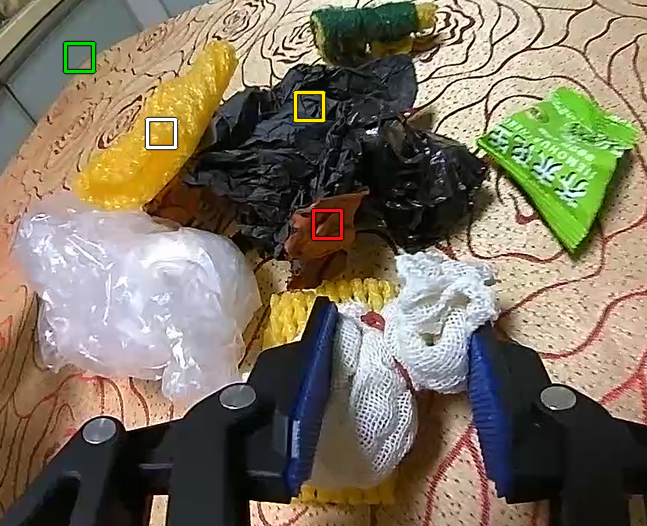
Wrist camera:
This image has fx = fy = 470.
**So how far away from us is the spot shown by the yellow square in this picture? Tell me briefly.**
It's about 16.2 centimeters away.

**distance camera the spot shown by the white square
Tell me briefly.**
It's roughly 15.1 centimeters from the lens.

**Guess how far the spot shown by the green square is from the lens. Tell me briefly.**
Depth: 79.4 centimeters.

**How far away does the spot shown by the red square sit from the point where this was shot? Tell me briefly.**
It's roughly 14.3 centimeters from the lens.

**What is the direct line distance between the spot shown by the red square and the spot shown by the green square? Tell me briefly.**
Approximately 91.4 centimeters.

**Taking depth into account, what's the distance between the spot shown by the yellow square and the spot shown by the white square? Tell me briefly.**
approx 5.4 centimeters

